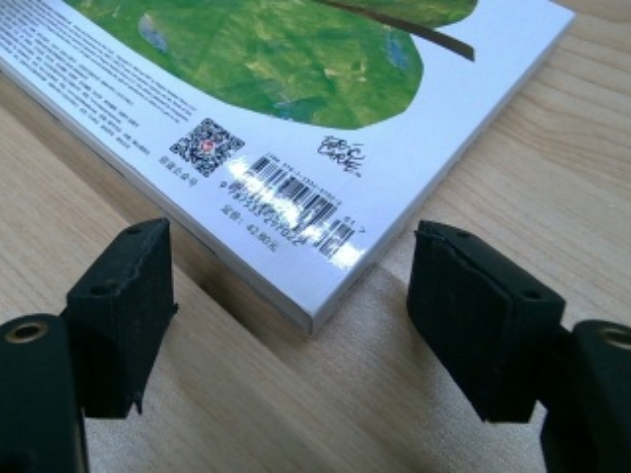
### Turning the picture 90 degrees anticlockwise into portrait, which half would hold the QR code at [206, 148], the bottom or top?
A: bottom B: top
A: bottom

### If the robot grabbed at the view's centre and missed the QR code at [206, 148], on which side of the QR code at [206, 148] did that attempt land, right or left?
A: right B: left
A: right

